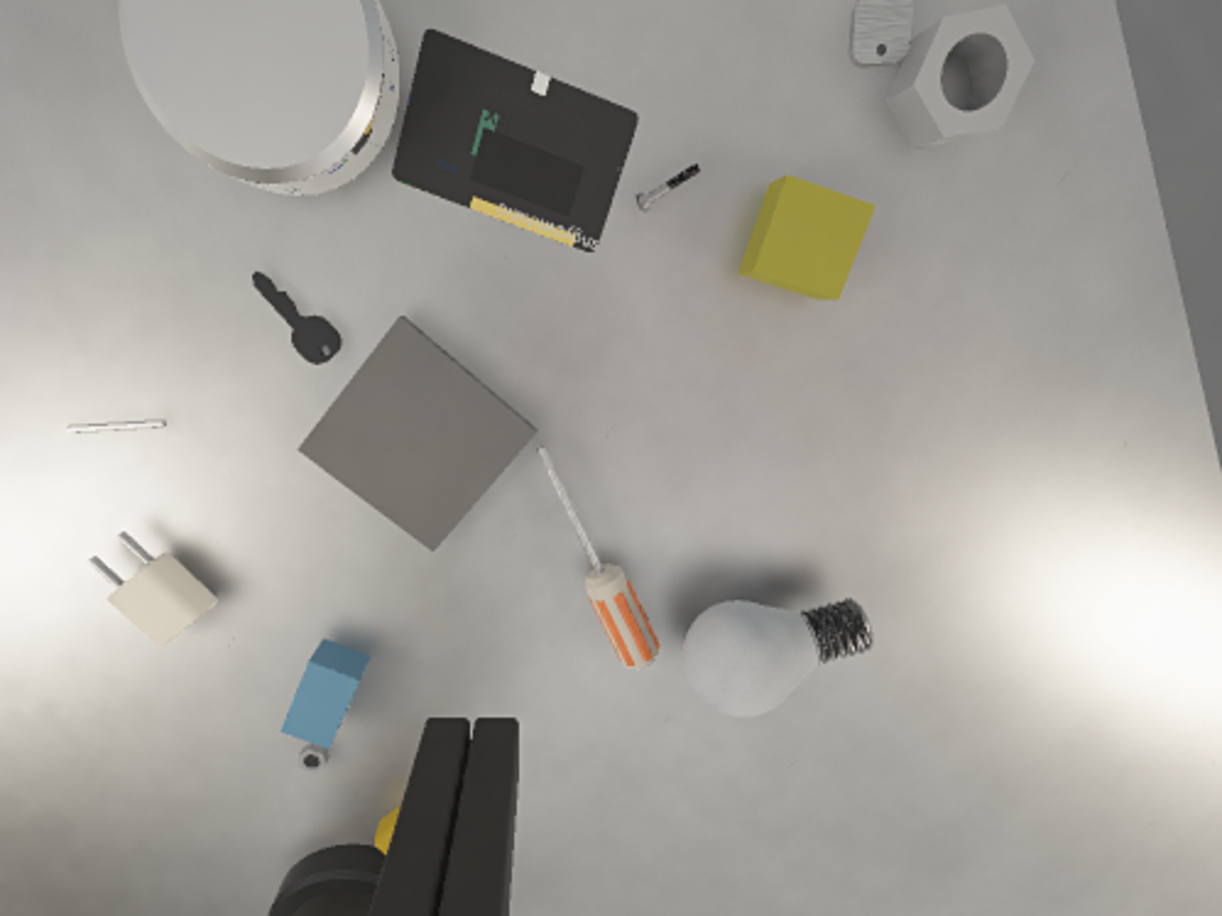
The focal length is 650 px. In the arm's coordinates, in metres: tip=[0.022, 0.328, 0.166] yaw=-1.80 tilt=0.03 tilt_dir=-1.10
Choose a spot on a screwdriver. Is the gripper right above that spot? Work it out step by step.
Screwdriver: pixel (611, 593)
Going straight down, the gripper lands at: (517, 453)
Offset right in the picture ≈ 0.042 m
Offset up in the picture ≈ -0.062 m
Picture right, in the arm's axes = (cos(yaw), sin(yaw)) = (cos(-1.80), sin(-1.80)) = (-0.227, -0.974)
Picture up, in the arm's axes = (-sin(yaw), cos(yaw)) = (0.974, -0.227)
Move = offset right × picture right + offset up × picture up = 0.042 × (-0.227, -0.974) + (-0.062) × (0.974, -0.227) = (-0.070, -0.027) m
Goal = tip + move = (0.022, 0.328) + (-0.070, -0.027) = (-0.048, 0.301) m
Distance to move = √((-0.070)² + (-0.027)²) = 0.075 m
Lined up (within 0.02 m)? 0.075 ≥ 0.02, so no
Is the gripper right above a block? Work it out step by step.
Block: pixel (806, 238)
Going straight down, the gripper lands at: (517, 453)
Offset right in the picture ≈ 0.113 m
Offset up in the picture ≈ 0.089 m
Picture right, in the arm's axes = (cos(yaw), sin(yaw)) = (cos(-1.80), sin(-1.80)) = (-0.227, -0.974)
Picture up, in the arm's axes = (-sin(yaw), cos(yaw)) = (0.974, -0.227)
Move = offset right × picture right + offset up × picture up = 0.113 × (-0.227, -0.974) + 0.089 × (0.974, -0.227) = (0.061, -0.130) m
Goal = tip + move = (0.022, 0.328) + (0.061, -0.130) = (0.083, 0.198) m
Distance to move = √(0.061² + (-0.130)²) = 0.144 m
Lined up (within 0.02 m)? 0.144 ≥ 0.02, so no
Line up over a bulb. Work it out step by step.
Bulb: pixel (767, 650)
Going straight down, the gripper lands at: (517, 453)
Offset right in the picture ≈ 0.107 m
Offset up in the picture ≈ -0.077 m
Picture right, in the arm's axes = (cos(yaw), sin(yaw)) = (cos(-1.80), sin(-1.80)) = (-0.227, -0.974)
Picture up, in the arm's axes = (-sin(yaw), cos(yaw)) = (0.974, -0.227)
Move = offset right × picture right + offset up × picture up = 0.107 × (-0.227, -0.974) + (-0.077) × (0.974, -0.227) = (-0.099, -0.087) m
Goal = tip + move = (0.022, 0.328) + (-0.099, -0.087) = (-0.077, 0.241) m
Distance to move = √((-0.099)² + (-0.087)²) = 0.132 m
Lined up before the move (within 0.02 m)? 0.132 ≥ 0.02, so no
